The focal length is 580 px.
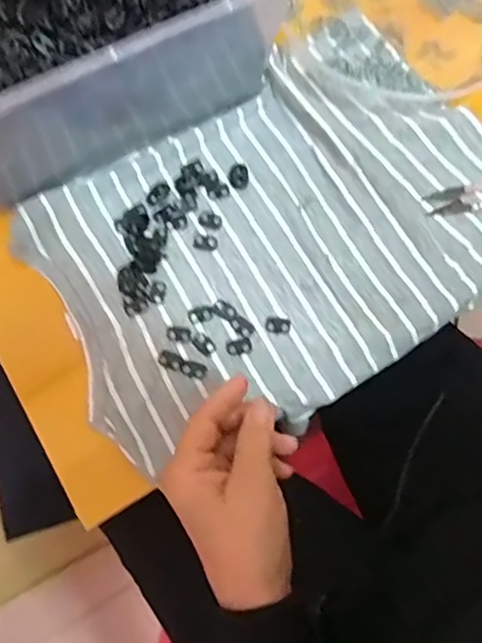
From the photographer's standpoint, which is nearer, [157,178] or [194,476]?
[194,476]

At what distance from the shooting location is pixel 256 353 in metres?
0.440

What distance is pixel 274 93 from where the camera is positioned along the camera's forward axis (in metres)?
0.486

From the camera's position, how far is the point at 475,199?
1.578 feet

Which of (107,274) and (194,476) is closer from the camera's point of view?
(194,476)

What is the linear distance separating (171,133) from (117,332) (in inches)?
6.67

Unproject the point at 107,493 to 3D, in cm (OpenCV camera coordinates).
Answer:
(-9.5, 12.1, 41.1)

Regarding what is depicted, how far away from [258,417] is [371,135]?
0.874 ft

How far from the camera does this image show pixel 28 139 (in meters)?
0.451

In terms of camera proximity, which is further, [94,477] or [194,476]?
[94,477]

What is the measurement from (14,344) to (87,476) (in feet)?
0.370

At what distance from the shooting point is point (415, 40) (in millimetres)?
516

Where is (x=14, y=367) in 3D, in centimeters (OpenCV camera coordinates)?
(-17.0, 3.4, 42.5)

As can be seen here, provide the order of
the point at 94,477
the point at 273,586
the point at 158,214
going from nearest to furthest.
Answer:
the point at 273,586 < the point at 94,477 < the point at 158,214

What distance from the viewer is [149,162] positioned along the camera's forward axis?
1.532 ft

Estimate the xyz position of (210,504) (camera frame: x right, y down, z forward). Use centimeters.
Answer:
(-1.8, 10.2, 32.9)

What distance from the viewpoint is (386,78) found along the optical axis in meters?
0.500

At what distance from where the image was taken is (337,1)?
1.720ft

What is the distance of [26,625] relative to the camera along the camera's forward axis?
850 millimetres

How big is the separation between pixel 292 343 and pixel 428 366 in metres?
0.158

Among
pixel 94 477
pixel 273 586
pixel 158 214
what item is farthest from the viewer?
pixel 158 214

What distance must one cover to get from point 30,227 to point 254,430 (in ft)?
0.779

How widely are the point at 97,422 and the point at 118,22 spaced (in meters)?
0.328
